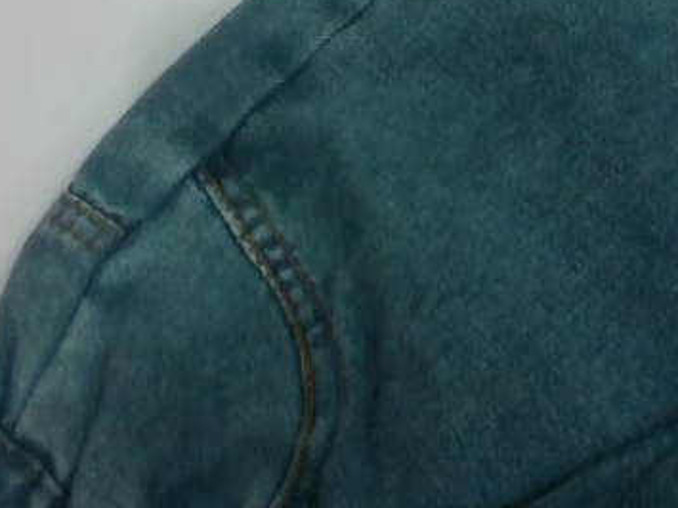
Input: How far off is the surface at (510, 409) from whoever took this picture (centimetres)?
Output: 26.8 centimetres
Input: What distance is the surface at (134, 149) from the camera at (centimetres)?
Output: 28.6 centimetres
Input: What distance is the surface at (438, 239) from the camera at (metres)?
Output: 0.279 metres
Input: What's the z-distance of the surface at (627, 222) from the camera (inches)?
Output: 10.9 inches
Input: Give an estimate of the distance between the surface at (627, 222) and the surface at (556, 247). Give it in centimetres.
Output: 1.8 centimetres
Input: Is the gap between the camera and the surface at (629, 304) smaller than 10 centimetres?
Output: no
